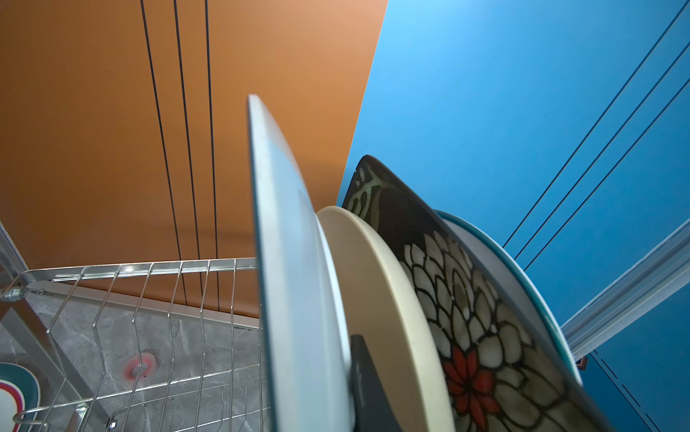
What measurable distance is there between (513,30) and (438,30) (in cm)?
8.7

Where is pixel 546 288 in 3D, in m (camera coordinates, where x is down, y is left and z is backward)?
(0.152, -0.432, -0.497)

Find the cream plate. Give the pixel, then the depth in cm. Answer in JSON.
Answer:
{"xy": [387, 299], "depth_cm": 9.7}

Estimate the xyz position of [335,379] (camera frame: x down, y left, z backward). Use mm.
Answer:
(41, 0, -63)

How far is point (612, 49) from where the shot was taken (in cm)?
28.9

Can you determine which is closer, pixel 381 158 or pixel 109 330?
pixel 381 158

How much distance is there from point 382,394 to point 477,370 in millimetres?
68

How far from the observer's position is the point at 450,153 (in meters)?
0.360

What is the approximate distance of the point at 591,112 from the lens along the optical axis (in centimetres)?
32.5

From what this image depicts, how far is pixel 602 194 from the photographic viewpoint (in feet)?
1.271

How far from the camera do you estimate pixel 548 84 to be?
0.310 meters

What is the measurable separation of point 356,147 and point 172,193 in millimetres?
315

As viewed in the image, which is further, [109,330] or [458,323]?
[109,330]

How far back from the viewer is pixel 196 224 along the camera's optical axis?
44.1 cm

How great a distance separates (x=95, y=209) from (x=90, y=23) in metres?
0.285

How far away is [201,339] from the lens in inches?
19.13

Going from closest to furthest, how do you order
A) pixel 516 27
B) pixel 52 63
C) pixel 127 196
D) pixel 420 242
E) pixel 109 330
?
pixel 420 242, pixel 516 27, pixel 52 63, pixel 127 196, pixel 109 330

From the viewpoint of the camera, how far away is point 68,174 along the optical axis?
39.4 centimetres
